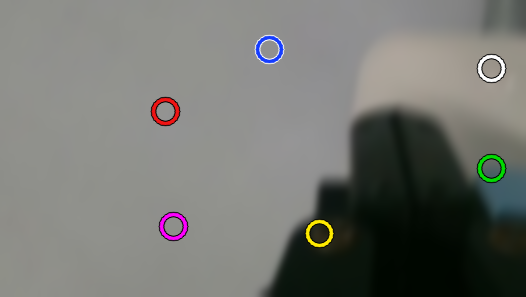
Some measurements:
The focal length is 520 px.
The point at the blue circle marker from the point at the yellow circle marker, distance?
0.113 m.
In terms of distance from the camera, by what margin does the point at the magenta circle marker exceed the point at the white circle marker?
0.057 m.
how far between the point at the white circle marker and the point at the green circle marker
0.025 m.
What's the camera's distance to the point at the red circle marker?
0.185 m.
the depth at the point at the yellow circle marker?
0.071 m.
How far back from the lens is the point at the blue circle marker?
0.174 m.
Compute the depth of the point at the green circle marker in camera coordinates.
0.111 m.
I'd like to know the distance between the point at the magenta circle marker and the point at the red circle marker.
0.039 m.
